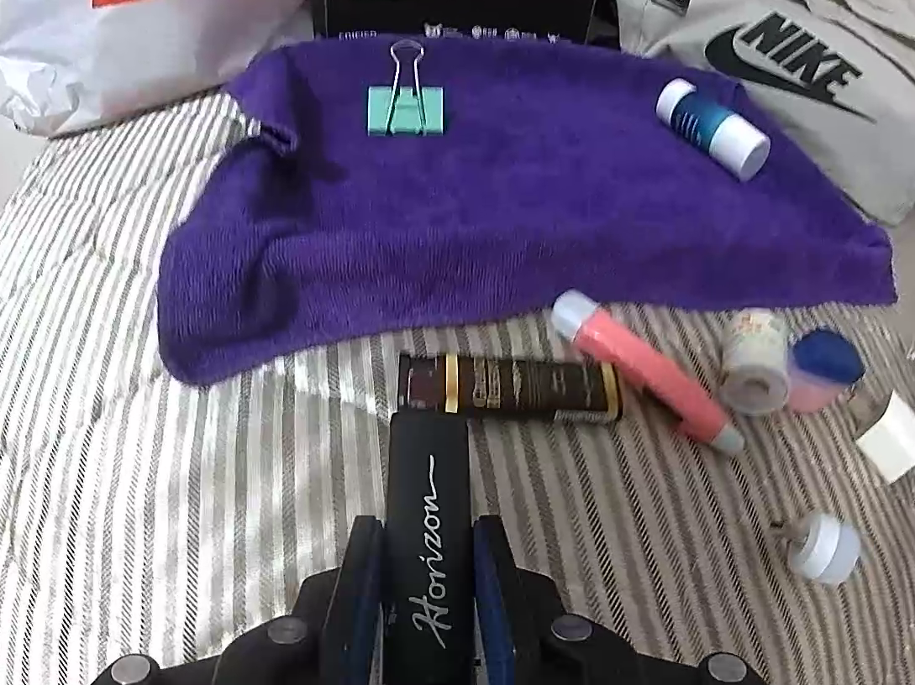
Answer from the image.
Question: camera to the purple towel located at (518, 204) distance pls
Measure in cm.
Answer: About 22.6 cm

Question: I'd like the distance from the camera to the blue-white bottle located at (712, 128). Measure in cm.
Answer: About 25.3 cm

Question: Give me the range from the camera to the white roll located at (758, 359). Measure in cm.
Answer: About 16.0 cm

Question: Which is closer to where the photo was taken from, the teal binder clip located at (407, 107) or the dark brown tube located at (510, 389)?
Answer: The dark brown tube

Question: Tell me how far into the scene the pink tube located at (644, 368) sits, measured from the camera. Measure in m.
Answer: About 0.174 m

